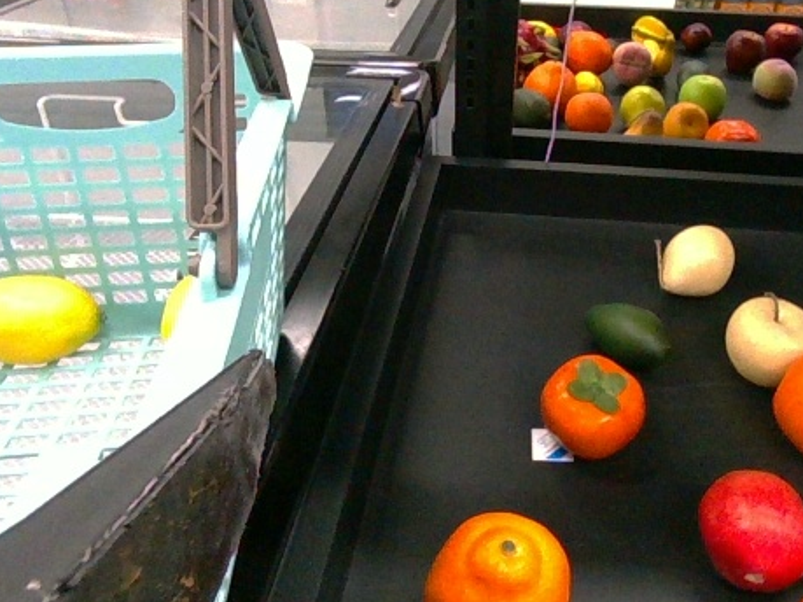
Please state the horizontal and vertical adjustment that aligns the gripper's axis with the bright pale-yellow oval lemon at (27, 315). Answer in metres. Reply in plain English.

In the tool frame, pointing the fingers straight at the bright pale-yellow oval lemon at (27, 315) calls for a shift of 0.298 metres to the left and 0.192 metres down.

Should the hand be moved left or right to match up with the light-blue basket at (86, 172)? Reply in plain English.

Aligning the TCP with the light-blue basket at (86, 172) requires a shift to the left.

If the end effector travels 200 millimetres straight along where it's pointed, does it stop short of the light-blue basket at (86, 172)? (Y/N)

Y

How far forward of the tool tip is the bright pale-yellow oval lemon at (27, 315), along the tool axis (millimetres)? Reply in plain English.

Projected onto the approach axis, the distance from the fingertips to the bright pale-yellow oval lemon at (27, 315) comes to 273 millimetres.

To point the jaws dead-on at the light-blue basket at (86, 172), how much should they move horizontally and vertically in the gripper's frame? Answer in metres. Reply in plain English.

To center the light-blue basket at (86, 172) on the tool axis, the gripper moves 0.270 metres to the left and 0.121 metres down.

